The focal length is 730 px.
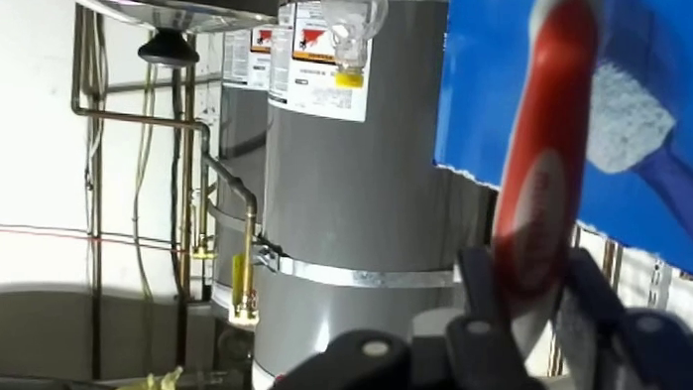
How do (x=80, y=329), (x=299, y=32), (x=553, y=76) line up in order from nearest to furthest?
(x=553, y=76) → (x=299, y=32) → (x=80, y=329)

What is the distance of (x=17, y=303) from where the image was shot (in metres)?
2.381

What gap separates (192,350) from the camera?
240.8 cm

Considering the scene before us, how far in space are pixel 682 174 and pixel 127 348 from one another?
8.047 feet

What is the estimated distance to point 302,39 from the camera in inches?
50.99

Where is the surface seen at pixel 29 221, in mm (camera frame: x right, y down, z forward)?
(-955, 81, 2276)

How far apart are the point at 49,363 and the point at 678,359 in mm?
2611

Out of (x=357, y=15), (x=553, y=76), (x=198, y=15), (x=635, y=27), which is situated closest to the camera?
(x=553, y=76)

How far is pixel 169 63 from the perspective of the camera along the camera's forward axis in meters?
0.649

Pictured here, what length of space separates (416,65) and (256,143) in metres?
0.559

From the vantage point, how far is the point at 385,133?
1.338 metres

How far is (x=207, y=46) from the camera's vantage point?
79.63 inches

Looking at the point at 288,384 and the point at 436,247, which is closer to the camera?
the point at 288,384

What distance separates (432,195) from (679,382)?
1306mm

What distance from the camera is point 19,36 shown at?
2107 mm

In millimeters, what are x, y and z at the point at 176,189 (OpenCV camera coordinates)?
(-499, -17, 2199)

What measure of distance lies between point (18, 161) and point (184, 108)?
521 millimetres

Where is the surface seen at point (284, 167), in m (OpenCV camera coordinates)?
(-0.118, -0.053, 1.413)

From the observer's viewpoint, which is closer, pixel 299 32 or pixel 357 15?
pixel 357 15

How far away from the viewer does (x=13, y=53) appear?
2119 millimetres

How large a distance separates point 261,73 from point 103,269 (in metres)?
0.972

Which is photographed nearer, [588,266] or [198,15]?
[588,266]

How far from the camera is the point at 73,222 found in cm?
228.8
